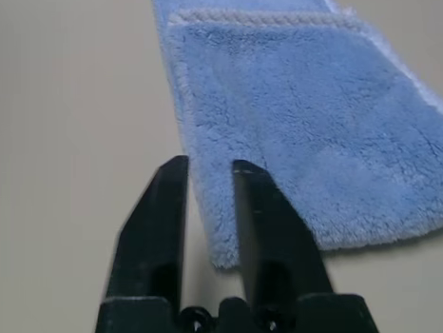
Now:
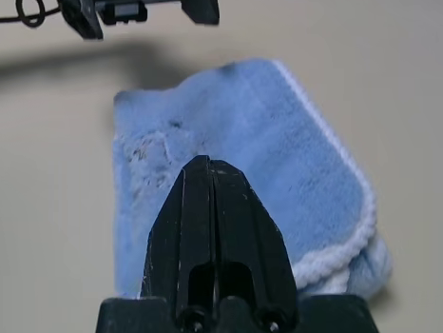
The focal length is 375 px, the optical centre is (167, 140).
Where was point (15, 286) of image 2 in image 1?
[46, 75]
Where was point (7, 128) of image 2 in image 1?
out of view
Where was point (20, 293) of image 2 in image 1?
[51, 80]
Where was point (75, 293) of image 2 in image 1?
[101, 81]
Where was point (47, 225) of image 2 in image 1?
[68, 30]
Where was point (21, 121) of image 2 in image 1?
out of view
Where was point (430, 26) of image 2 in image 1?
out of view
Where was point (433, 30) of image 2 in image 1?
out of view
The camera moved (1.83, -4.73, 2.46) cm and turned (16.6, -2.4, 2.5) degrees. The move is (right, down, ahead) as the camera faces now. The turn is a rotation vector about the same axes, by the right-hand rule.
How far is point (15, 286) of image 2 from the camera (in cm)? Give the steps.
In image 1: (46, 75)
Lens distortion: small
Without the rotation = (46, 75) rotated by (-16.6, 2.4, -2.5) degrees = (64, 190)
Shift in y = 190 - 286 = -96 px
Pixels from centre = 190 - 140 = 50 px
Depth = (focal length · move down - pixels from centre · move ahead) / shift = (375 · (-4.73) - 50 · 2.46) / (-96) = (-1773.75 - 123) / (-96) = -1896.75 / (-96) = 19.8 cm
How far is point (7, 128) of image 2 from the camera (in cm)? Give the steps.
In image 1: out of view, so can't triangulate
Estimated depth ≈ 30.7 cm
